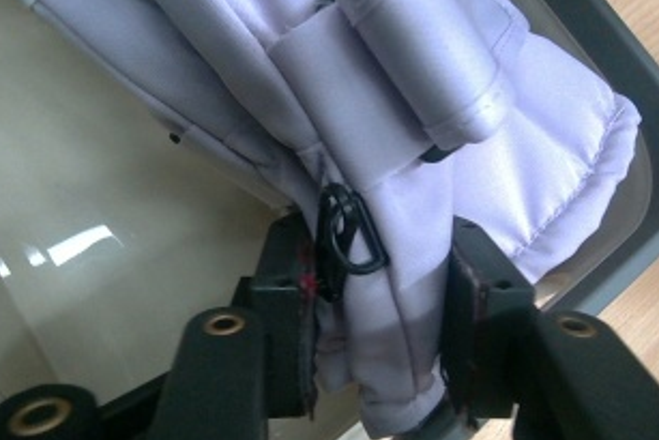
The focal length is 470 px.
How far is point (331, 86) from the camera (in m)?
0.079
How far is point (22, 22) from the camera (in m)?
0.177
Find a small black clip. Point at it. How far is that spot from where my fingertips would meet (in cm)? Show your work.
Where the fingertips would meet: at (370, 263), depth ≈ 11.2 cm
Small black clip: at (346, 220), depth ≈ 8.5 cm
Ahead = object depth - fingertip depth = 8.5 - 11.2 = -2.7 cm
Right of the fingertips ≈ -0.7 cm
Down from the fingertips ≈ -0.9 cm
Straight-line distance = √(ahead² + right² + down²) = √((-2.7)² + (-0.7)² + (-0.9)²) = 2.9 cm
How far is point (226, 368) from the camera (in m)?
0.061
